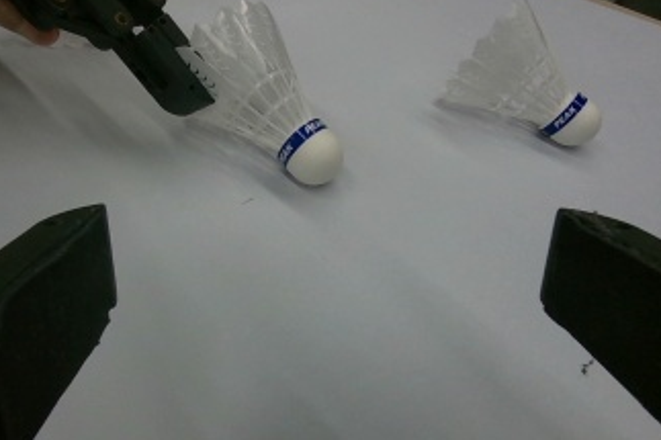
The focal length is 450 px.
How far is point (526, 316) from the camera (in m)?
0.168
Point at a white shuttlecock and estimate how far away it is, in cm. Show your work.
Pixel: (238, 58)
Edges: (209, 26), (286, 170)
Apparent size = √((286 - 209)² + (170 - 26)²) = 163 px
Physical size ≈ 7.1 cm
Depth = focal length · physical size / apparent size = 450 · 7.1 / 163 = 19.6 cm
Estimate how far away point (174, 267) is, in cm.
16.8
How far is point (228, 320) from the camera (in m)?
0.155
